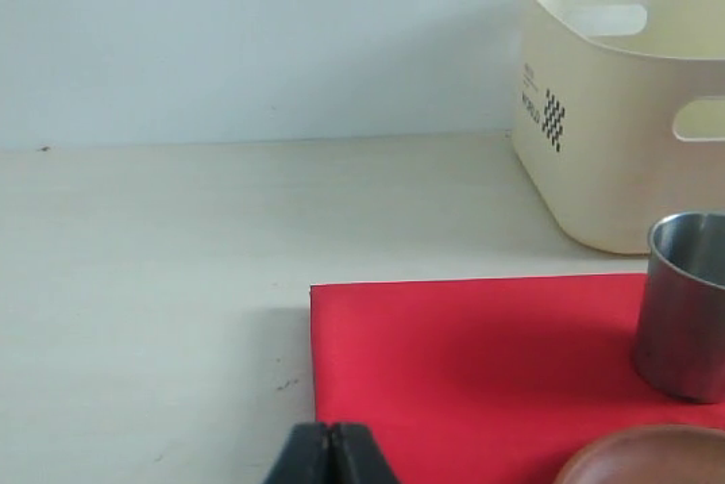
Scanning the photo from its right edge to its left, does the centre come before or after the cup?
after
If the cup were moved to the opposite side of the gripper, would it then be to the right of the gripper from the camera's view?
no
